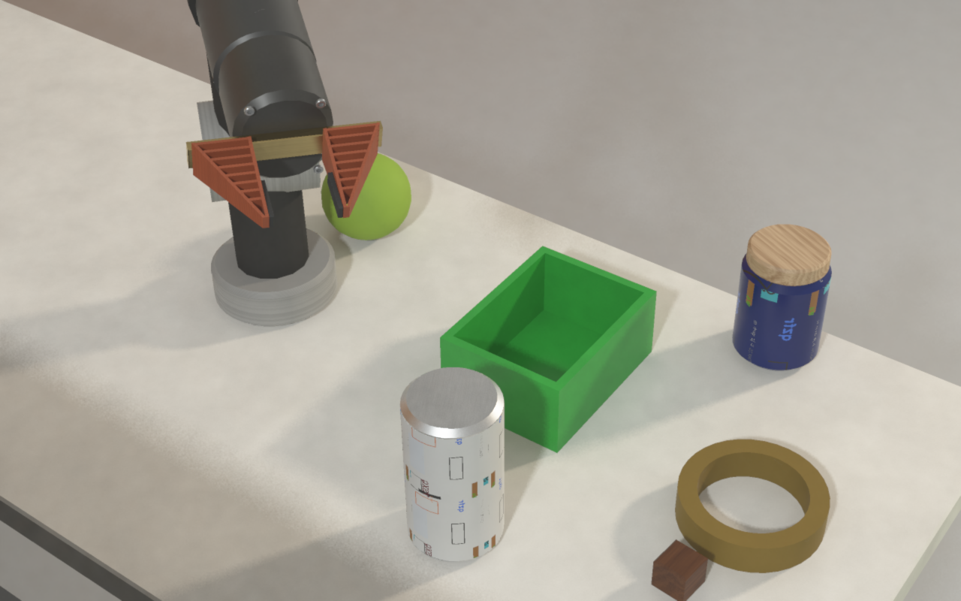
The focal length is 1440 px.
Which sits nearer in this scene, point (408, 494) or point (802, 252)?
point (408, 494)

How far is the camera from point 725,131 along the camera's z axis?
3.030m

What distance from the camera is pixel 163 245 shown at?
4.097ft

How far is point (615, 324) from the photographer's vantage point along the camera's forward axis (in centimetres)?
106.3

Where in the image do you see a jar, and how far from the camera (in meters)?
[782,297], 1.060 meters

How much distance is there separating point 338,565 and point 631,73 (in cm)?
240.7

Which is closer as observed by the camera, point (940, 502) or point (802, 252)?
point (940, 502)

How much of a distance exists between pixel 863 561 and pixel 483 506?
0.845 ft

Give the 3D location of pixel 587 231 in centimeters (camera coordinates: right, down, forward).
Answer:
(20.5, -13.1, 275.3)

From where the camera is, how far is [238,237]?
1138mm

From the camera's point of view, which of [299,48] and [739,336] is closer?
[299,48]

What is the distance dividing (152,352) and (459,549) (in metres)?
0.331

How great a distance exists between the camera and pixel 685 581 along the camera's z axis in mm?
918

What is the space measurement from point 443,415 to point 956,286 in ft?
6.330

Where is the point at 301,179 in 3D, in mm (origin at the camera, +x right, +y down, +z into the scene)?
(-136, -92, 1094)

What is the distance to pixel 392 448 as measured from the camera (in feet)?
3.442

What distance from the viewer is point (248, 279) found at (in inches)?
45.36

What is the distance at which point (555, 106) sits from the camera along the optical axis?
10.232ft
